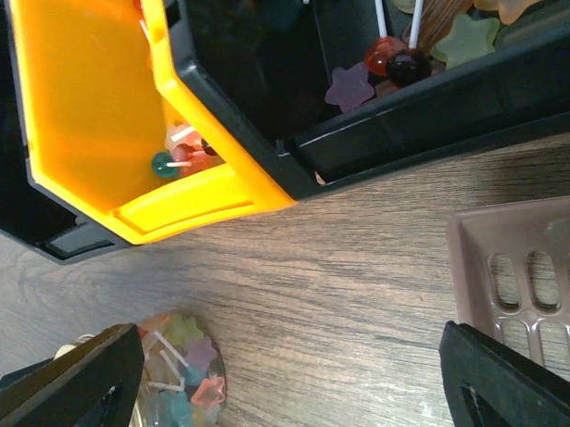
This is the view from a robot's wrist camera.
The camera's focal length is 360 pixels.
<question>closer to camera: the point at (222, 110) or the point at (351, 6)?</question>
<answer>The point at (222, 110).</answer>
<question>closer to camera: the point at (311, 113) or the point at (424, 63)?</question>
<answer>The point at (424, 63).</answer>
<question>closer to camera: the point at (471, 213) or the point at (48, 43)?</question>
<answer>The point at (471, 213).</answer>
